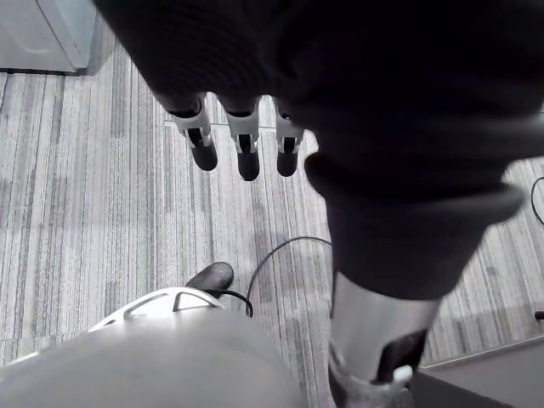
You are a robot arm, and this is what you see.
Grasp planning: width of the dark shoe? No need to be exact.
About 2 inches
Where along the depth axis is the dark shoe, counting from the camera? No need to be exact.
About 23 inches
Whats the length of the dark shoe
No need to be exact.
About 3 inches
